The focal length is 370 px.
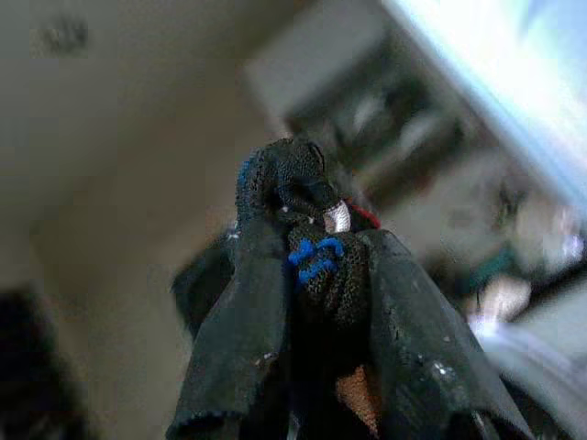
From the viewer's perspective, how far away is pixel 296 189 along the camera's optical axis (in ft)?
0.345

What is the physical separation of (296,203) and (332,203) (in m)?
0.011

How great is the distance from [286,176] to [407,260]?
0.140 feet

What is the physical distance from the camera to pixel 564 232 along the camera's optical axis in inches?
37.89

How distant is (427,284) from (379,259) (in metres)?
0.011

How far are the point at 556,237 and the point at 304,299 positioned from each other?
1.136 m

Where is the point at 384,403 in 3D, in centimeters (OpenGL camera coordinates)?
(1.7, -3.4, -6.5)

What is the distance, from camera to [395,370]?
0.202 feet

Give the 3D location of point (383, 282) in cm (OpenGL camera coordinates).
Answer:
(1.8, -1.3, -7.2)

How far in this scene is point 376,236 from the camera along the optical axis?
88 mm

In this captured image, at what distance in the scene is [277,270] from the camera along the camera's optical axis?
0.235 feet

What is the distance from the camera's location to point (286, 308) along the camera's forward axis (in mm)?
65

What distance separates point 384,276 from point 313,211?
34 mm

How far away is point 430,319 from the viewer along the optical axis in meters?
0.061

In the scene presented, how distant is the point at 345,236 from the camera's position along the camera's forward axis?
0.279 feet

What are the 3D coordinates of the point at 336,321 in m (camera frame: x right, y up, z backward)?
(0.009, -0.022, -0.074)

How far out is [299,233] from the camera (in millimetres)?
86
